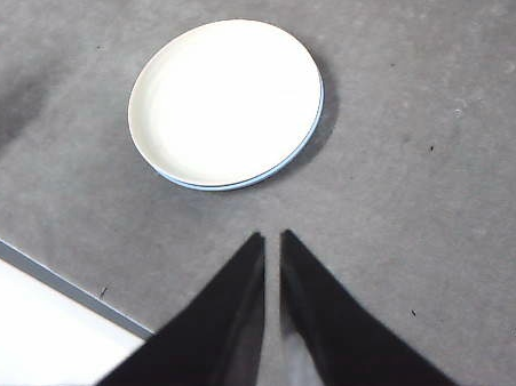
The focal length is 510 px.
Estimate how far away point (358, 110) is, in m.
0.52
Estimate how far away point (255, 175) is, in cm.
48.3
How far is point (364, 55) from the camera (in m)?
0.56
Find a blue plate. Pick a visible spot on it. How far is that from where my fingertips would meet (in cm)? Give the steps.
Where the fingertips would meet: at (274, 248), depth ≈ 12.3 cm
Blue plate: at (290, 158), depth ≈ 48.5 cm
Forward = object depth - fingertip depth = 48.5 - 12.3 = 36.2 cm
Right of the fingertips ≈ 1.8 cm
Down from the fingertips ≈ 0.2 cm
Total distance = sqrt(forward^2 + right^2 + down^2) = sqrt(36.2^2 + 1.8^2 + 0.2^2) = 36.2 cm
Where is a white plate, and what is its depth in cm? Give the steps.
Location: (225, 103)
Opposite edges: (138, 149), (314, 61)
Apparent span = sqrt((314 - 138)^2 + (149 - 61)^2) = 197 px
True span ≈ 20.3 cm
Depth = focal length * true span / apparent span = 510 * 20.3 / 197 = 52.6 cm
